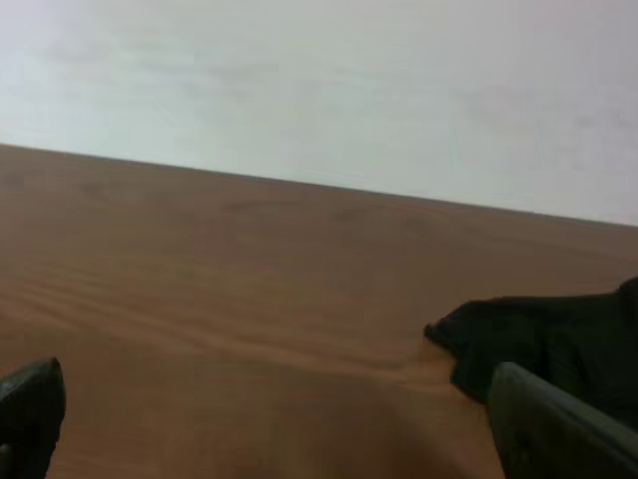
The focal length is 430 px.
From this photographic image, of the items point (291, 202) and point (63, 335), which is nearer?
point (63, 335)

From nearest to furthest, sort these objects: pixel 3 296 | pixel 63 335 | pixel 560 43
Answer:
pixel 63 335 < pixel 3 296 < pixel 560 43

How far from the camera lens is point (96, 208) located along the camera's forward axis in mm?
487

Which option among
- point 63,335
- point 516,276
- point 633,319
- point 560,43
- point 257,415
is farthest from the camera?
point 560,43

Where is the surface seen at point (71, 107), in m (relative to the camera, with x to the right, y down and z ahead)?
(-0.359, -0.192, 0.588)

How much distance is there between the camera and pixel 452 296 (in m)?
0.425

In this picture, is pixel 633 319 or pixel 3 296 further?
pixel 633 319

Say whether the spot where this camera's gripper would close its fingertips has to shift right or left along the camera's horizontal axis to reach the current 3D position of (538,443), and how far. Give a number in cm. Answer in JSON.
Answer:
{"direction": "right", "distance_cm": 5.0}

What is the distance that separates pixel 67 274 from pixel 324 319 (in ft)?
0.787

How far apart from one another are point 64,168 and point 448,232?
52.3 cm

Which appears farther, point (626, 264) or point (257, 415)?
point (626, 264)

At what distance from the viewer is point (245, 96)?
1.860 ft

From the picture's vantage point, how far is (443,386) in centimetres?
32.7

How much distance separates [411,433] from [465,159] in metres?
0.403

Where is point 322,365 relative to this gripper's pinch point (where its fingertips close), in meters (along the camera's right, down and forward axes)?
(0.012, 0.060, 0.233)

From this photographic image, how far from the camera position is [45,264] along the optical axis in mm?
386

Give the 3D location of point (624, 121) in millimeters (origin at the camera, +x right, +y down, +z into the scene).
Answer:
(366, -142, 556)

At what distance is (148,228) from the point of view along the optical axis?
1.529 ft

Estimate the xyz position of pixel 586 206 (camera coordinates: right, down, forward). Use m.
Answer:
(0.356, -0.044, 0.612)

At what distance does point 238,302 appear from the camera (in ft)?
1.232

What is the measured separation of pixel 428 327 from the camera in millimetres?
377

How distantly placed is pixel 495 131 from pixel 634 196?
0.675 ft

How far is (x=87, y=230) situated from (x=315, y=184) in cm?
31.0

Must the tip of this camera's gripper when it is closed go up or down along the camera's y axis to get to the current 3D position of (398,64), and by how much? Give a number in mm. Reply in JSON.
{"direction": "up", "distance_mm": 249}

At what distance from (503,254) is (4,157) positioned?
685 mm

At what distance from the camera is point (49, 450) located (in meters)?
0.085

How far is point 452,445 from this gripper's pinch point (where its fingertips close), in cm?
23.3
